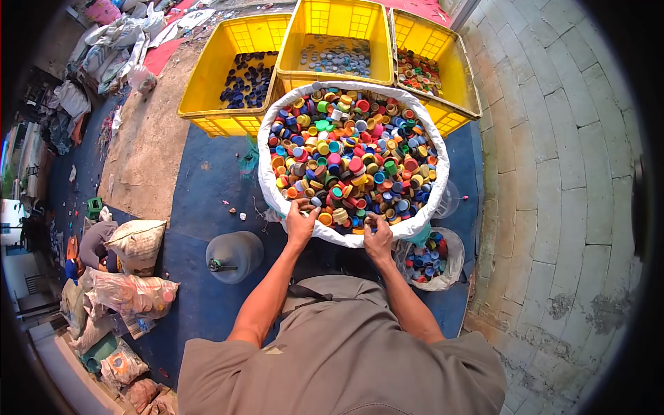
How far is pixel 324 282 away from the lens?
1.605 ft

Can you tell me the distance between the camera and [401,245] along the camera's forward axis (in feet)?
4.396

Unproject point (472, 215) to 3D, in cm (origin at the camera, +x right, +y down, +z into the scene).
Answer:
(120.4, 5.9, 142.3)

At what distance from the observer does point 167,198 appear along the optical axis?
139.5 centimetres

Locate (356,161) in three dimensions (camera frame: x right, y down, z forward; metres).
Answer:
(0.090, -0.133, 0.587)

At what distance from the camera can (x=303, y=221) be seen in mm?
504

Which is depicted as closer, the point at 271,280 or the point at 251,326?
the point at 251,326

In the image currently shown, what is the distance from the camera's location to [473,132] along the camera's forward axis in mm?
1498

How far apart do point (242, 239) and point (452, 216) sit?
1424mm

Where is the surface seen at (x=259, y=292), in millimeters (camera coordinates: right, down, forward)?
(-138, 176, 410)

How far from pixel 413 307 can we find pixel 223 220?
135.3 cm

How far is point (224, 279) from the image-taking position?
3.322 feet

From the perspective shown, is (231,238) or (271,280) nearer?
(271,280)

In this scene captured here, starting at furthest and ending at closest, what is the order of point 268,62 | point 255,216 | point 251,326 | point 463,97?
1. point 255,216
2. point 268,62
3. point 463,97
4. point 251,326

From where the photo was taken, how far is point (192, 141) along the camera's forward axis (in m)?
1.406

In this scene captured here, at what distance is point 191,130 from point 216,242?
40.45 inches

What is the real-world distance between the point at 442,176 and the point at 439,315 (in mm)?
1354

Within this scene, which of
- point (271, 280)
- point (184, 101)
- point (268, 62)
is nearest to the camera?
point (271, 280)

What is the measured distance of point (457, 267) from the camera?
40.12 inches

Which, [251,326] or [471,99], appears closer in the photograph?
[251,326]

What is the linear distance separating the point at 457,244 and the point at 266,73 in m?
1.451

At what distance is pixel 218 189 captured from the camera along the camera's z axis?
140.6 cm

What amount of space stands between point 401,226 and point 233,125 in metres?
0.806
